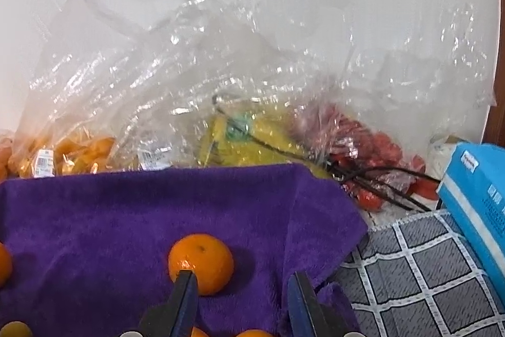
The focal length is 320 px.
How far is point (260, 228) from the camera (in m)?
0.248
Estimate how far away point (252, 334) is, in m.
0.150
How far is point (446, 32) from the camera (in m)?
0.256
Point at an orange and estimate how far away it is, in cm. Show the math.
Pixel: (204, 254)
Edge pixels: (171, 247), (230, 277)
Size in pixels = sqrt((230 - 171)^2 + (277 - 247)^2) = 66 px
Actual size ≈ 4.3 cm
Depth = focal length * actual size / size in pixels = 320 * 4.3 / 66 = 20.8 cm
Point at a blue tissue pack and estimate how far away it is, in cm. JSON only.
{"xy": [488, 212], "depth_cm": 17.8}
